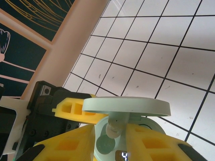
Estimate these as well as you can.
Find the distance between the mint earbud at 113,129 and the spot at 48,135. [m] Format: JSON Answer: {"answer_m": 0.086}
Looking at this photo, is the mint earbud at 113,129 or the spot at 48,135 farther from where the picture was taken? Format: JSON Answer: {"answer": "spot at 48,135"}
Determine whether the spot at 64,136 or the spot at 175,62 is closer to the camera. Format: JSON Answer: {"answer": "spot at 64,136"}
Find the depth of the spot at 118,56. [m] Format: JSON Answer: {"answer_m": 0.481}
How far is the spot at 98,48 to the spot at 175,62 (m)? Format: JSON Answer: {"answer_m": 0.319}
